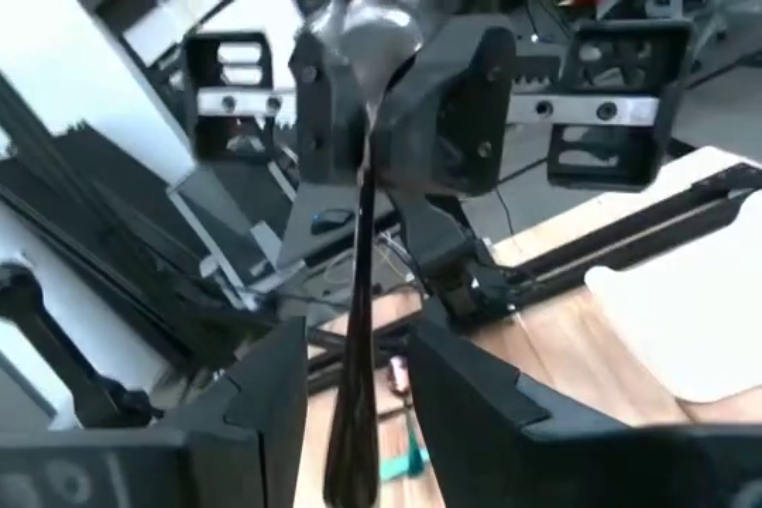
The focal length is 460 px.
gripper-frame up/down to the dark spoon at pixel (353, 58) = up: 63 millimetres
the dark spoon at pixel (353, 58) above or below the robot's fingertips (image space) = above
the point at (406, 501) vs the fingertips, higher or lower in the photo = lower
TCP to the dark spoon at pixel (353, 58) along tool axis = 79 millimetres
